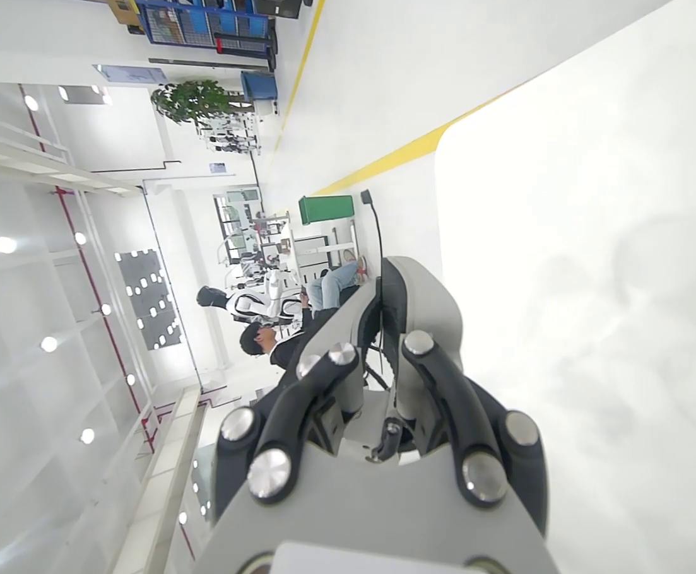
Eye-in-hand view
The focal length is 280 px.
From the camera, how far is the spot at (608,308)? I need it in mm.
225 mm
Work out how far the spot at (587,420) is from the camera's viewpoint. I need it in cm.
26.7 cm
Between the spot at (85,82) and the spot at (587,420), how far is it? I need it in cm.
639.4 cm
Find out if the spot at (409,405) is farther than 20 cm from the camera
nope
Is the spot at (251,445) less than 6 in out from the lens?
yep
